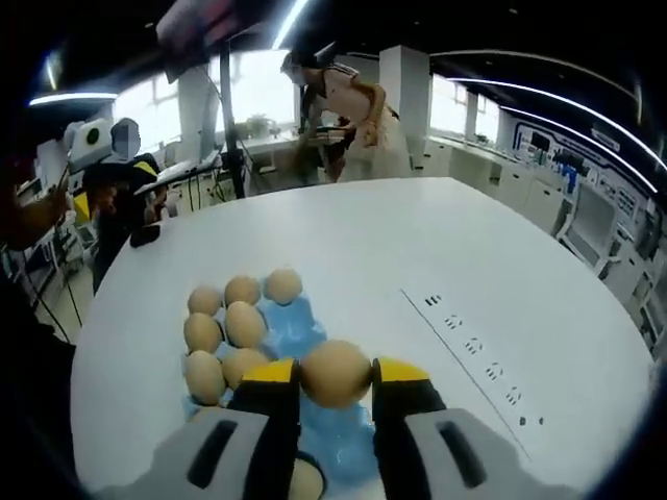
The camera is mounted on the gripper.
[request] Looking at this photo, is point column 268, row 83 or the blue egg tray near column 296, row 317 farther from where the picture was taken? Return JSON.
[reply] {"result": "point column 268, row 83"}
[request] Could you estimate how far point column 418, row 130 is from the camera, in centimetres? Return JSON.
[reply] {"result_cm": 359.2}
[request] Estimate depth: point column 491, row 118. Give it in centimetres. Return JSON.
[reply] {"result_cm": 438.3}
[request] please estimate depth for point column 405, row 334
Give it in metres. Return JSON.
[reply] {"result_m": 0.228}
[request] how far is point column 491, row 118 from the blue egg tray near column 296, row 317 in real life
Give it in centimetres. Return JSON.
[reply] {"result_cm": 763.1}
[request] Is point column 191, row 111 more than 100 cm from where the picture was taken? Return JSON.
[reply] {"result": true}
